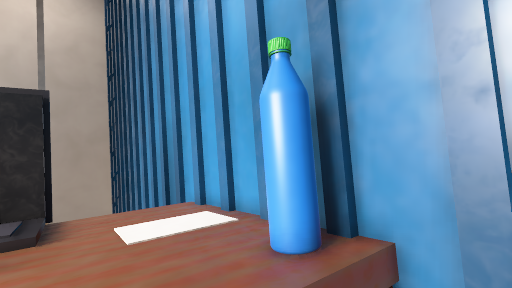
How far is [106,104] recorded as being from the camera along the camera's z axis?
2.766m

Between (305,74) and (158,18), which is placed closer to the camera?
(305,74)

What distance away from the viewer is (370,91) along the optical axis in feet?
1.263

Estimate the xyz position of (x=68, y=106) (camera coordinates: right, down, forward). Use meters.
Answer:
(-1.825, -0.365, 2.573)

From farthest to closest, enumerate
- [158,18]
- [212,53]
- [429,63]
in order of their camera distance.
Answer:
[158,18] > [212,53] > [429,63]

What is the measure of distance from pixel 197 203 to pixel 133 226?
0.285 m

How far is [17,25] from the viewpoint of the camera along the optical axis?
240.8 cm

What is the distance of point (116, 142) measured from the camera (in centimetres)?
218.2

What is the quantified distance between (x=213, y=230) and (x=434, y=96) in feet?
1.360

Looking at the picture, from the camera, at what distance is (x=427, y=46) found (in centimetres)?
32.4

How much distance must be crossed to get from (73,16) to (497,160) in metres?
3.441

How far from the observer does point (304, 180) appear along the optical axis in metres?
0.348

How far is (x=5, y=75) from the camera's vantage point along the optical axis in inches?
91.63

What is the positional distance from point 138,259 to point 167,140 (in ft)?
2.721

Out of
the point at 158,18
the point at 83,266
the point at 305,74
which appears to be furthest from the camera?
the point at 158,18

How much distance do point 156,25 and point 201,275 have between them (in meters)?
1.172

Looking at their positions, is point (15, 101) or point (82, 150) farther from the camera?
point (82, 150)

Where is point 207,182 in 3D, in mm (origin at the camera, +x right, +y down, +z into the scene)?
(-153, 122, 836)

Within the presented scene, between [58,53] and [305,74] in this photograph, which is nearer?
[305,74]

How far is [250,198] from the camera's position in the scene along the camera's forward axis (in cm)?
64.3

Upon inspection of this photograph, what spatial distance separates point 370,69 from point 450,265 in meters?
0.269

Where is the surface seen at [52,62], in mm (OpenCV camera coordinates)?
(-1950, -781, 2533)

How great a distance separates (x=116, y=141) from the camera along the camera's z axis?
218.2 cm
